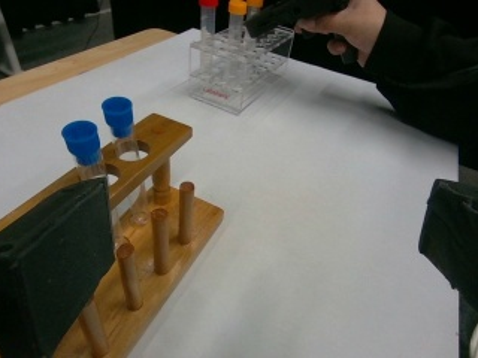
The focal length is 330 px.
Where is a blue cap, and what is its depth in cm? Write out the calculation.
Position in the image: (81, 137)
Edges: (77, 120), (86, 164)
Size in pixels = √((86 − 77)² + (164 − 120)²) = 45 px
Physical size ≈ 2.2 cm
Distance from the camera = focal length × physical size / size in pixels = 330 × 2.2 / 45 = 16.1 cm
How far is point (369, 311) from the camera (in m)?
0.237
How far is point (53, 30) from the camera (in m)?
2.095
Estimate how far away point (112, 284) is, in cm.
21.3
